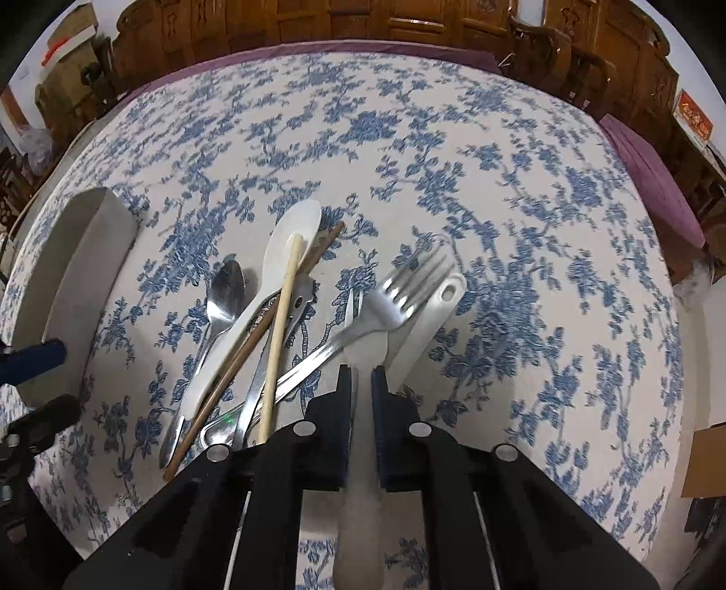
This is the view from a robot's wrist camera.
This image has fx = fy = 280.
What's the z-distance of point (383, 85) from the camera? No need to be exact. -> Point (383, 85) appears at a camera distance of 27 cm.
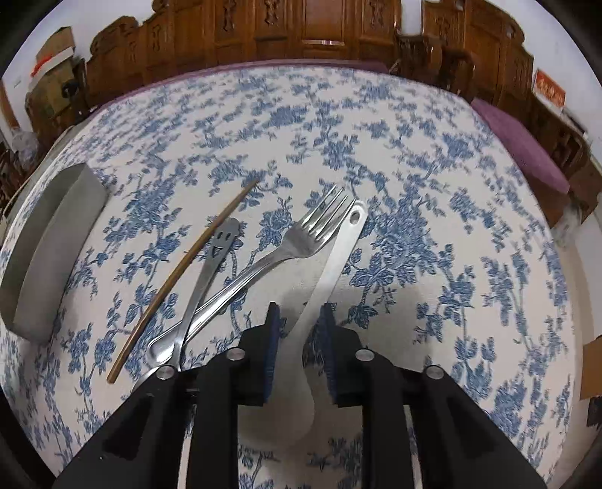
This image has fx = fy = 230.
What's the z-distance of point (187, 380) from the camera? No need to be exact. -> Point (187, 380) appears at a camera distance of 7 cm.
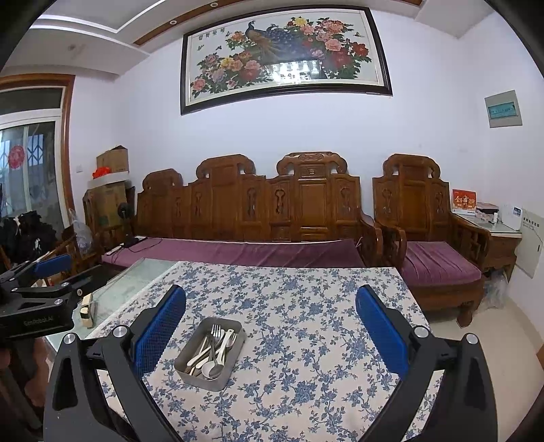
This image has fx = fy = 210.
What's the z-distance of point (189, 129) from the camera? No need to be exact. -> Point (189, 129) appears at a camera distance of 163 cm.
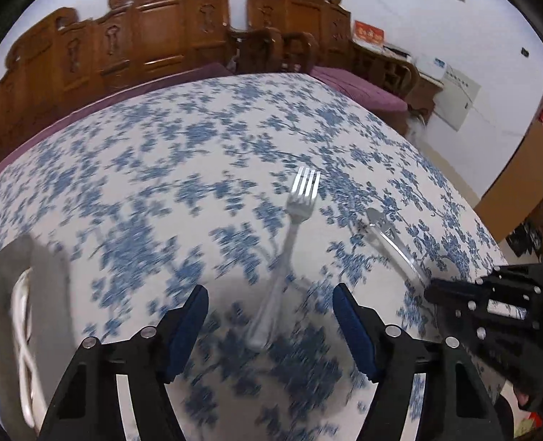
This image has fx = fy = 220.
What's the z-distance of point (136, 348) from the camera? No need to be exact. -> Point (136, 348) appears at a camera distance of 6 cm.
